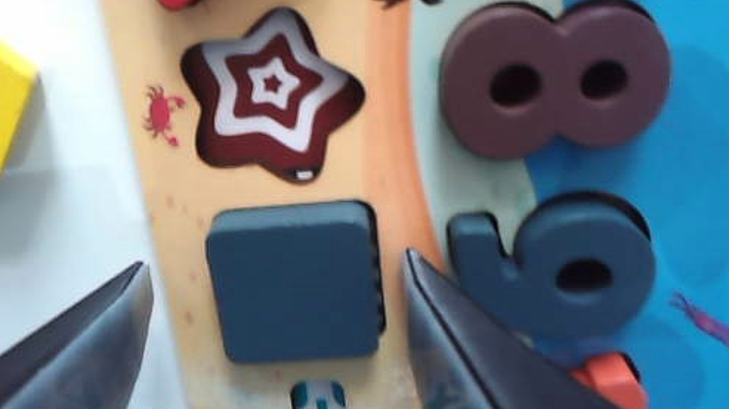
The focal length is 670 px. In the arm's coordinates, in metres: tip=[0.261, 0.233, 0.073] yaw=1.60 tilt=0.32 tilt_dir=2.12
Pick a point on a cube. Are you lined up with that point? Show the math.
Cube: pixel (296, 281)
Spot straight below the gripper: (274, 275)
Gap right in the picture ≈ 0.004 m
Gap up in the picture ≈ 0.000 m
Picture right, in the arm's axes = (cos(yaw), sin(yaw)) = (cos(1.60), sin(1.60)) = (-0.029, 1.000)
Picture up, in the arm's axes = (-sin(yaw), cos(yaw)) = (-1.000, -0.029)
Move = gap right × picture right + gap up × picture up = 0.004 × (-0.029, 1.000) + 0.000 × (-1.000, -0.029) = (0.000, 0.004) m
Goal = tip + move = (0.261, 0.233) + (0.000, 0.004) = (0.261, 0.237) m
Length of the move = √(0.000² + 0.004²) = 0.004 m
Lined up (within 0.02 m)? 0.004 < 0.02, so yes
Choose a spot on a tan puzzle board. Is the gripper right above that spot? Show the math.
Tan puzzle board: pixel (166, 186)
Spot straight below the gripper: (274, 275)
Gap right in the picture ≈ -0.022 m
Gap up in the picture ≈ 0.016 m
Picture right, in the arm's axes = (cos(yaw), sin(yaw)) = (cos(1.60), sin(1.60)) = (-0.029, 1.000)
Picture up, in the arm's axes = (-sin(yaw), cos(yaw)) = (-1.000, -0.029)
Move = gap right × picture right + gap up × picture up = -0.022 × (-0.029, 1.000) + 0.016 × (-1.000, -0.029) = (-0.015, -0.022) m
Goal = tip + move = (0.261, 0.233) + (-0.015, -0.022) = (0.246, 0.211) m
Length of the move = √((-0.015)² + (-0.022)²) = 0.027 m
Lined up (within 0.02 m)? 0.027 ≥ 0.02, so no
